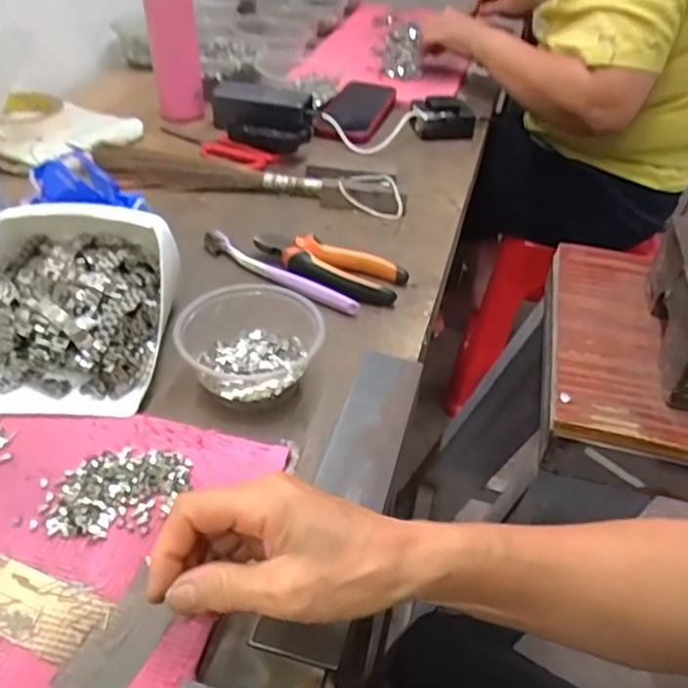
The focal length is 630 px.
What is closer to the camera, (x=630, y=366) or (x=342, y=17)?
(x=630, y=366)

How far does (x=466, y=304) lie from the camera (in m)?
1.45

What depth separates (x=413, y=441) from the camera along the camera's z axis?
4.770ft

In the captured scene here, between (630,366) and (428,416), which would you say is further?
(428,416)

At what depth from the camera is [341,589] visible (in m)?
0.28

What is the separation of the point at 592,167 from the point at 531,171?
9.9 cm

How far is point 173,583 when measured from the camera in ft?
0.96

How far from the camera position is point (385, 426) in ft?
1.49

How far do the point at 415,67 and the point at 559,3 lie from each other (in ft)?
0.78

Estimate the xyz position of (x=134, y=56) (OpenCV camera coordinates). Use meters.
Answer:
(-0.334, -0.459, 1.006)

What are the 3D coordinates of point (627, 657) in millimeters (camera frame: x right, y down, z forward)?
(151, 167, 336)

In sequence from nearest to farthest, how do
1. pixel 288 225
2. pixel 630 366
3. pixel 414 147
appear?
pixel 630 366, pixel 288 225, pixel 414 147

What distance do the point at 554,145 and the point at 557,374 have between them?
60.0 centimetres

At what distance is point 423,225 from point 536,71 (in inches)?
15.01

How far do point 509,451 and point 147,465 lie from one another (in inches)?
25.68

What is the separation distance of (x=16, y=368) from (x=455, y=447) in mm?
658

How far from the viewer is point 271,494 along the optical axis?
0.29 meters

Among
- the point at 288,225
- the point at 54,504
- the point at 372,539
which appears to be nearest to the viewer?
the point at 372,539

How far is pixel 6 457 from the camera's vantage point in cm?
41.2

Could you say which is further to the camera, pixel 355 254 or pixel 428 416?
pixel 428 416

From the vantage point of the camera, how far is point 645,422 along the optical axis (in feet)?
1.72

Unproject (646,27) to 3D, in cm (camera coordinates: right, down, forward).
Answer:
(41.1, -43.0, 85.8)

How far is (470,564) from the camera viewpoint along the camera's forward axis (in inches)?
11.91
